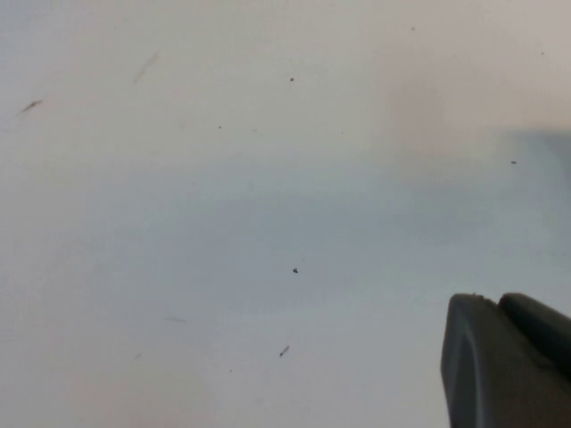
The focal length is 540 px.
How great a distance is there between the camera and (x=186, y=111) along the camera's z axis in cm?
44.3

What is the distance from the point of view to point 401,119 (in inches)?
16.15

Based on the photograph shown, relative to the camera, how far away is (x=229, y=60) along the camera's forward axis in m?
0.486

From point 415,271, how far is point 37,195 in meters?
0.268

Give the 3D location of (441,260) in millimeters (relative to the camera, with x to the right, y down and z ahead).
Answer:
(93, 23, 315)

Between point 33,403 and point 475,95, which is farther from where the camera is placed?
point 475,95

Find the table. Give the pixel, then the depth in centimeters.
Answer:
(223, 222), 35.5 centimeters

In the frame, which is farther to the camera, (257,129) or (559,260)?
(257,129)

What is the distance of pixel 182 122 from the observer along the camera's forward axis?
1.421ft

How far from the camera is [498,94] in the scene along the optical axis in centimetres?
41.7

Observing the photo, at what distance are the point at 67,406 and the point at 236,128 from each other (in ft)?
0.765

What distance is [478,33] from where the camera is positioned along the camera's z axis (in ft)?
1.565

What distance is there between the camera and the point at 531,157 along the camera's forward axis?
0.368 meters

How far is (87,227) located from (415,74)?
0.929ft

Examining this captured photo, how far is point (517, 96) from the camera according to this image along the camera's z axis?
0.414m

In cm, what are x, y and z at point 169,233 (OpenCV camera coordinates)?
(-7.4, 0.8, 35.3)

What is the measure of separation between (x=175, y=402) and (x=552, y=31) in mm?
432

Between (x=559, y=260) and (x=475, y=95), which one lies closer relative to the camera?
(x=559, y=260)
